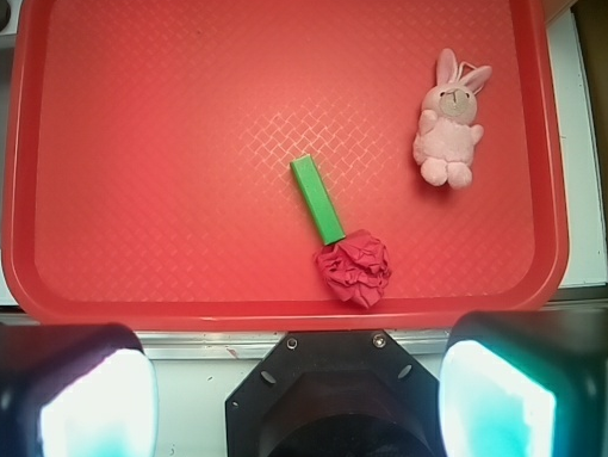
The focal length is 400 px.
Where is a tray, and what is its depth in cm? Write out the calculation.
Pixel: (160, 155)
Edge pixels: (9, 136), (556, 127)
Apparent span = sqrt((556 - 9)**2 + (136 - 127)**2) = 547 px
Physical span ~ 43.0 cm
Distance from the camera = focal length * physical span / apparent span = 400 * 43.0 / 547 = 31.4 cm
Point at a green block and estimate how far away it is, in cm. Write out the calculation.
Pixel: (316, 199)
Edge pixels: (299, 157), (335, 242)
Apparent span = sqrt((335 - 299)**2 + (242 - 157)**2) = 92 px
Physical span ~ 6.4 cm
Distance from the camera = focal length * physical span / apparent span = 400 * 6.4 / 92 = 27.8 cm
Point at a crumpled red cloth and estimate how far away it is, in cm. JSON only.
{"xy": [353, 267], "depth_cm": 26.4}
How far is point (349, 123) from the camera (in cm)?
30.0
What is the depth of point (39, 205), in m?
0.312
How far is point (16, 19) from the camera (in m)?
0.349
